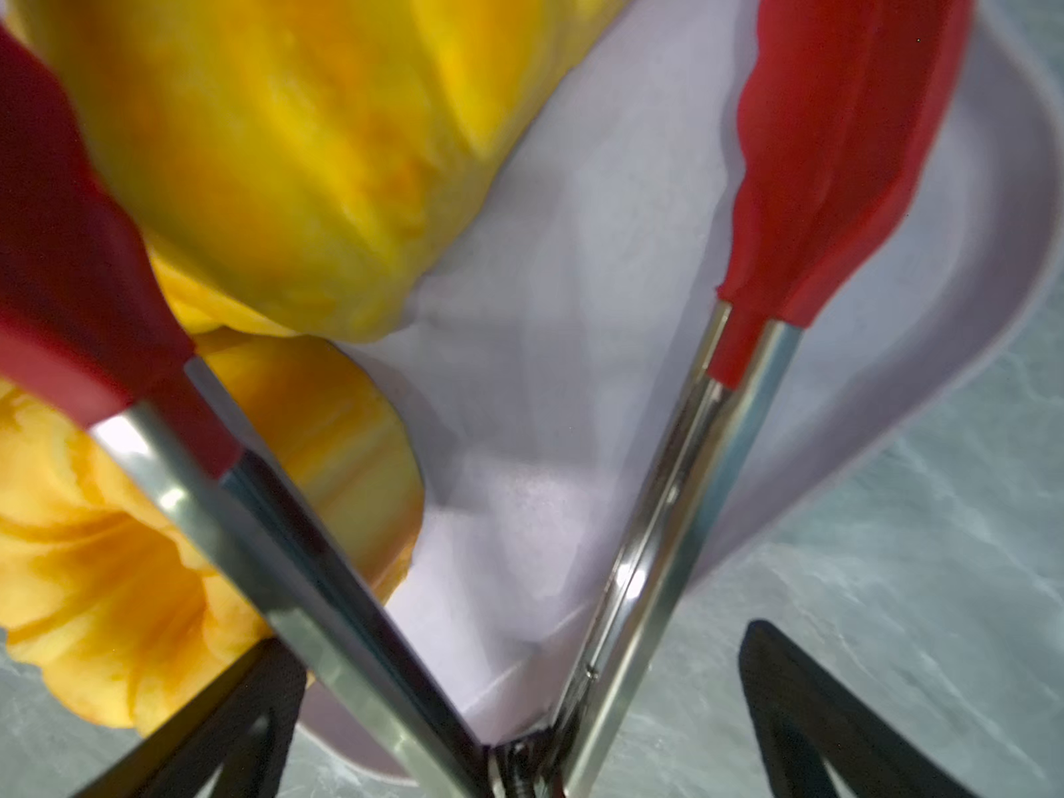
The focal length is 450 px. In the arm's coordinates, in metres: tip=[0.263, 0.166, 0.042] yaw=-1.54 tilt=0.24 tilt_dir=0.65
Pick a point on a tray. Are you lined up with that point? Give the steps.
Tray: at (531, 370)
Going straight down, the gripper lands at: (541, 556)
Error right in the picture ≈ -0.003 m
Error up in the picture ≈ 0.049 m
Picture right, in the arm's axes = (cos(yaw), sin(yaw)) = (cos(-1.54), sin(-1.54)) = (0.031, -1.000)
Picture up, in the arm's axes = (-sin(yaw), cos(yaw)) = (1.000, 0.031)
Move = error right × picture right + error up × picture up = -0.003 × (0.031, -1.000) + 0.049 × (1.000, 0.031) = (0.049, 0.005) m
Goal = tip + move = (0.263, 0.166) + (0.049, 0.005) = (0.312, 0.171) m
Length of the move = √(0.049² + 0.005²) = 0.049 m
Lined up (within 0.02 m)? 0.049 ≥ 0.02, so no
